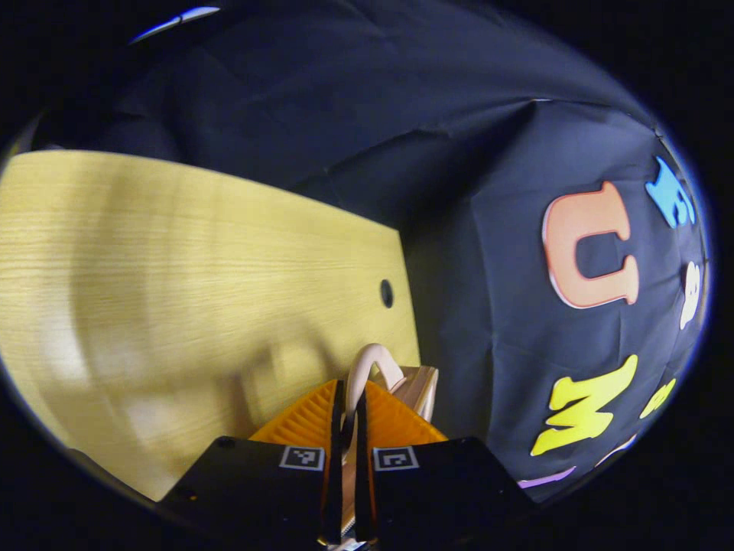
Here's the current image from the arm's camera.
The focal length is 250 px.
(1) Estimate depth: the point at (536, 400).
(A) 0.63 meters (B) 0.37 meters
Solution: (B) 0.37 meters
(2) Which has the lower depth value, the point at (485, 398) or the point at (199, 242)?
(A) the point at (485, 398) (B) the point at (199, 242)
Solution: (B) the point at (199, 242)
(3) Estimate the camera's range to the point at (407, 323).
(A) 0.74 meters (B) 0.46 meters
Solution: (B) 0.46 meters
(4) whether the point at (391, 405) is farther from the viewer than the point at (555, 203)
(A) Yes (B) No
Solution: (B) No
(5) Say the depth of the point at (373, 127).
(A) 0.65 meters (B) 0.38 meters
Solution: (B) 0.38 meters
